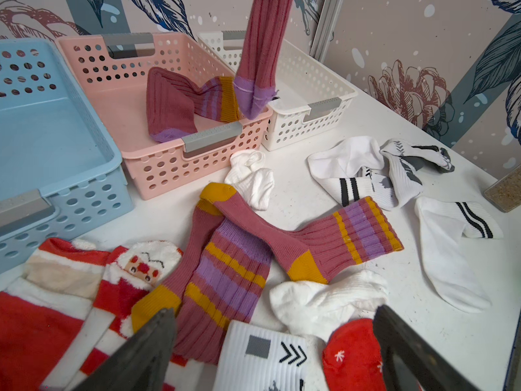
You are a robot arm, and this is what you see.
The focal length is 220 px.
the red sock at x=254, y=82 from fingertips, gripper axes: 0.019 metres left, then 0.078 metres up, then 0.213 metres forward
